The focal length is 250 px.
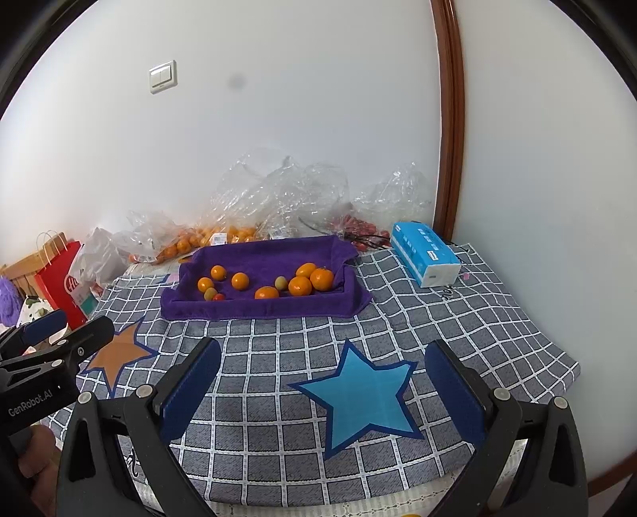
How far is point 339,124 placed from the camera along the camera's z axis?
22.07 inches

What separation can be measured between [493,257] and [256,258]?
0.583 m

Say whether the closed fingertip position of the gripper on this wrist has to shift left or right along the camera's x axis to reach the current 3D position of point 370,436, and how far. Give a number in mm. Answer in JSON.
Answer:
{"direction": "right", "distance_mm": 53}

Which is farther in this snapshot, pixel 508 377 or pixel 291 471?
pixel 508 377

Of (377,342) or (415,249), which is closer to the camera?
(377,342)

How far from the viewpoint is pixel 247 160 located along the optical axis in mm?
588

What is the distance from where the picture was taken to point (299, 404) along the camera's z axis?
265 mm

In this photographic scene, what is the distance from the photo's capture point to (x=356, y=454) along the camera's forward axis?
215 mm

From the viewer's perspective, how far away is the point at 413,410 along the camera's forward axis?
249 millimetres

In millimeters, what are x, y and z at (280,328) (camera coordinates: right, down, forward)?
(-68, 93, 385)

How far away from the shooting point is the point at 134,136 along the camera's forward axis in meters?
0.479

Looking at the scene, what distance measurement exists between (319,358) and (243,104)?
2.009 feet

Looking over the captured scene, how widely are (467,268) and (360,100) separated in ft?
1.633

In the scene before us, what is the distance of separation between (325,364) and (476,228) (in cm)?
54.6

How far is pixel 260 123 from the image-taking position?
539 millimetres

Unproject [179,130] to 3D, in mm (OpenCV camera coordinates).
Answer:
(-395, -385, 507)

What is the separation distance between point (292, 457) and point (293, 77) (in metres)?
0.748

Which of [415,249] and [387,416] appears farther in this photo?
[415,249]

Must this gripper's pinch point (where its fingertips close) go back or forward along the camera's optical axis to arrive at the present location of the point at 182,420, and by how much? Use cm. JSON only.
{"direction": "back", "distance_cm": 6.5}

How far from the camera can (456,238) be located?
0.682 metres

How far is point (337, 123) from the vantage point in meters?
0.559

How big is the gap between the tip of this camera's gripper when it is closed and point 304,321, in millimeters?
269

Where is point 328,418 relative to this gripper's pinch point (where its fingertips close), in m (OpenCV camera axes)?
(0.005, 0.138, 0.123)

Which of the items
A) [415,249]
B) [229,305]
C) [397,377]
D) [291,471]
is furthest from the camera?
[415,249]

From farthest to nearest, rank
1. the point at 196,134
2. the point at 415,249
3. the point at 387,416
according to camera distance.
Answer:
the point at 196,134, the point at 415,249, the point at 387,416

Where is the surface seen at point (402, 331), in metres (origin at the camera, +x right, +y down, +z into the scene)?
(0.122, 0.093, 0.355)

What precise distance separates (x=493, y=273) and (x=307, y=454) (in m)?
0.537
